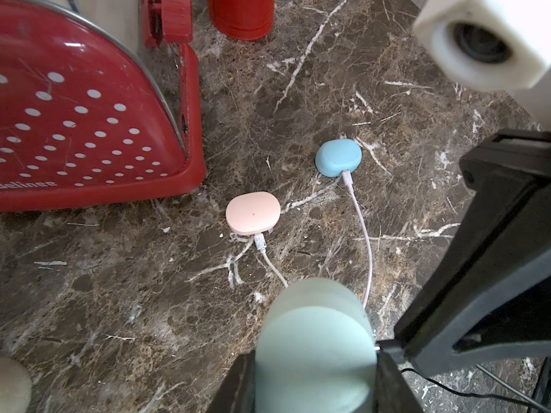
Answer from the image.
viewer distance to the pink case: 29.5 centimeters
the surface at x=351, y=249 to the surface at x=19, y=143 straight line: 30.2 centimeters
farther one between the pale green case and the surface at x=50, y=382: the surface at x=50, y=382
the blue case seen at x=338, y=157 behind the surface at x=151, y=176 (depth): 4.9 centimeters
